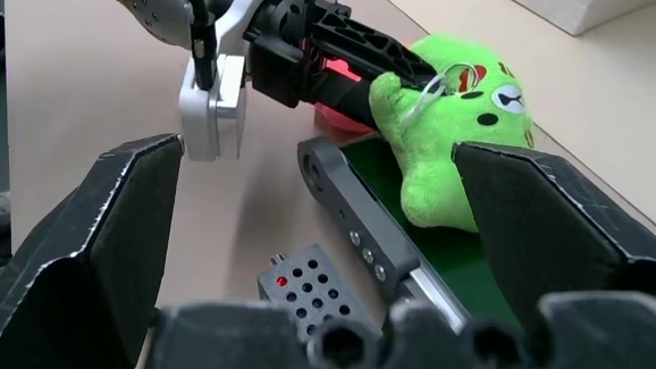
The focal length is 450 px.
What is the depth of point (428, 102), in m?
0.233
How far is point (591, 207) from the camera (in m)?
0.066
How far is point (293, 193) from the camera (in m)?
0.303
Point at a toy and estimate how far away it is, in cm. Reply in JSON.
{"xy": [486, 110], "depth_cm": 22.7}
